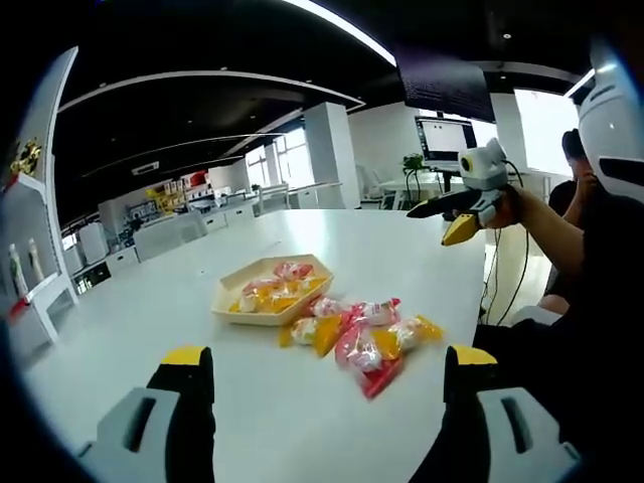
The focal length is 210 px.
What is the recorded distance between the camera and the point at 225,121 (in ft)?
12.131

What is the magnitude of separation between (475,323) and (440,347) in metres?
0.063

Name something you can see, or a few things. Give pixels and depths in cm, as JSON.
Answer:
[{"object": "table", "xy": [302, 423], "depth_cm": 13.4}, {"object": "bowl", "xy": [270, 299], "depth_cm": 30.0}]

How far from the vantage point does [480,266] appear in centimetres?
31.9

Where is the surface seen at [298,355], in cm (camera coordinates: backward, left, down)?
(-21.8, 3.4, 12.7)

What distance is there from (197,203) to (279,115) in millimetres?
4362

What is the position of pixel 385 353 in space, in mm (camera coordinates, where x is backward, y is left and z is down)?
(-182, -56, 106)

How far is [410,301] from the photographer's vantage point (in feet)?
0.917

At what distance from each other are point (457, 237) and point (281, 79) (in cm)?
361.8

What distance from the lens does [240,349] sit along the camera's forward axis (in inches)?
9.17

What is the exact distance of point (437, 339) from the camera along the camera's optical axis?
0.655 ft

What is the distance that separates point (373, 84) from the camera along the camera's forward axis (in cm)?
334.8

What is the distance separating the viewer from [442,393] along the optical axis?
134mm

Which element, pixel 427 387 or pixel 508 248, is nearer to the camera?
pixel 427 387

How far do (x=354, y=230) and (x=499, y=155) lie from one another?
478 mm

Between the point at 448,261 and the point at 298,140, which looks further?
the point at 298,140

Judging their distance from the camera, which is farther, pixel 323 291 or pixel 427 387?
pixel 323 291

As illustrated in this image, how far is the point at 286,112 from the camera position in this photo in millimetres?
4194
